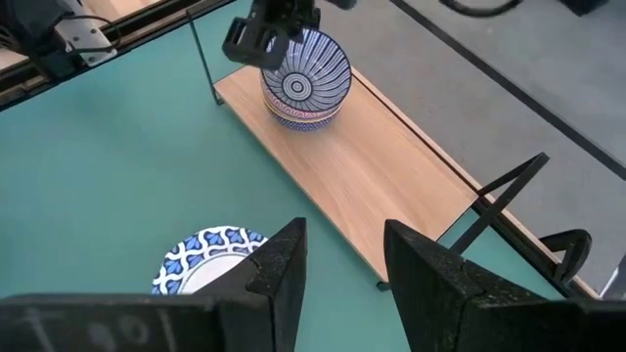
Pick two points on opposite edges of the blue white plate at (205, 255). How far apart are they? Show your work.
Physical span ≈ 13.3 cm
Opposite edges: (152, 289), (247, 229)
Span in pixels = √((247 − 152)² + (289 − 229)²) = 112 px
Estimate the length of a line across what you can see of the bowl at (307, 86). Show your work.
Physical span ≈ 12.3 cm
Opposite edges: (277, 111), (340, 48)
Span in pixels = √((340 − 277)² + (111 − 48)²) = 89 px
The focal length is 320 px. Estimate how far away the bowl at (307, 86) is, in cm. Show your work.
Depth = focal length × physical span / span in pixels = 320 × 12.3 / 89 = 44.2 cm
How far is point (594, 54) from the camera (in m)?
1.849
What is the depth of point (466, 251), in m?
0.491
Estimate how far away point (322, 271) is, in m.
0.456
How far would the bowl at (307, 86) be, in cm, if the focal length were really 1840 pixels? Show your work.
Depth = focal length × physical span / span in pixels = 1840 × 12.3 / 89 = 254.3 cm
